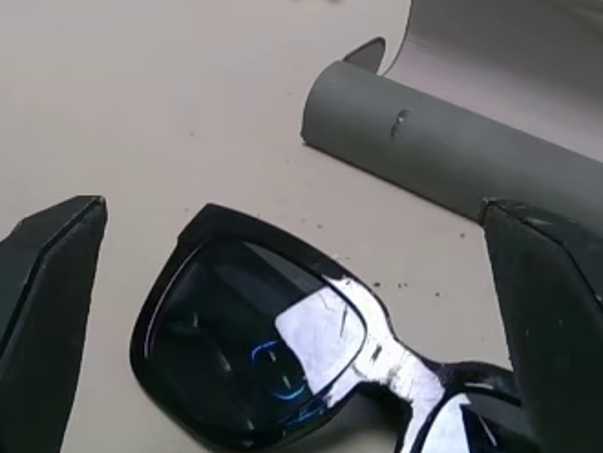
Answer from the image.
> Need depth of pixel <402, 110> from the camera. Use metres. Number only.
0.235
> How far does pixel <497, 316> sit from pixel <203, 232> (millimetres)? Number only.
85
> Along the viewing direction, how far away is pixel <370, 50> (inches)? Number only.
10.6
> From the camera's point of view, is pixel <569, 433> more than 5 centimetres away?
Yes
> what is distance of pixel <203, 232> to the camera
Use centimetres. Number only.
18.9
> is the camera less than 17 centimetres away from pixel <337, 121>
No
